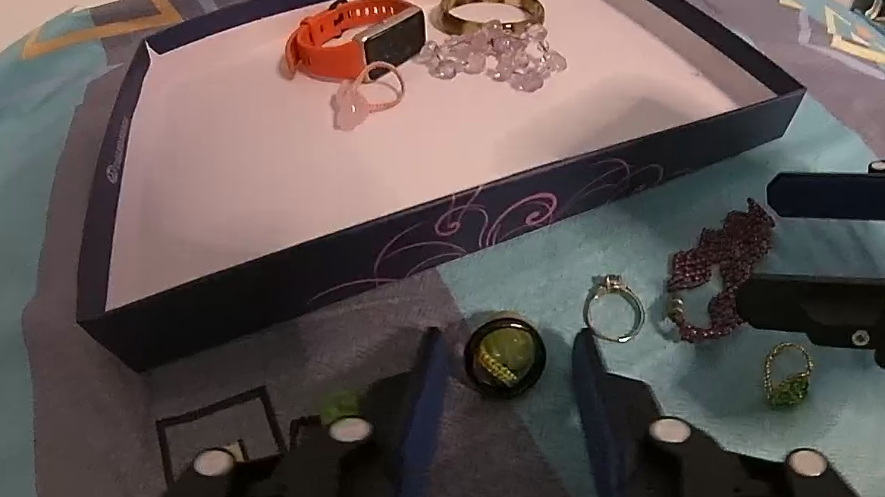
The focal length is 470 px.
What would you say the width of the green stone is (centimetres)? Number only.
2.3
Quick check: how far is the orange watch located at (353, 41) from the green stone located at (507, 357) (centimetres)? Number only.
15.0
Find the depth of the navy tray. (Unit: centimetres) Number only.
13.1
